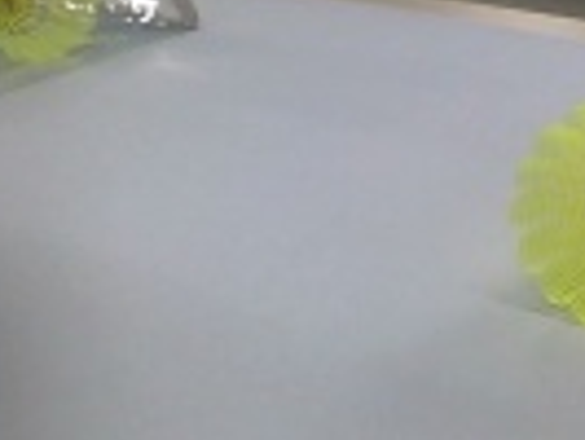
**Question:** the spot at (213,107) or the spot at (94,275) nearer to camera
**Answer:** the spot at (94,275)

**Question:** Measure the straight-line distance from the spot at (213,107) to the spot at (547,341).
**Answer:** about 21.1 cm

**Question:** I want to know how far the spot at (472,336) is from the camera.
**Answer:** about 26.0 cm

